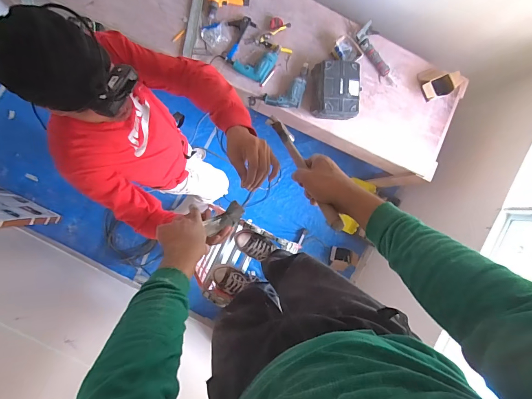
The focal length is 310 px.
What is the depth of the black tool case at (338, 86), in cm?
156.6
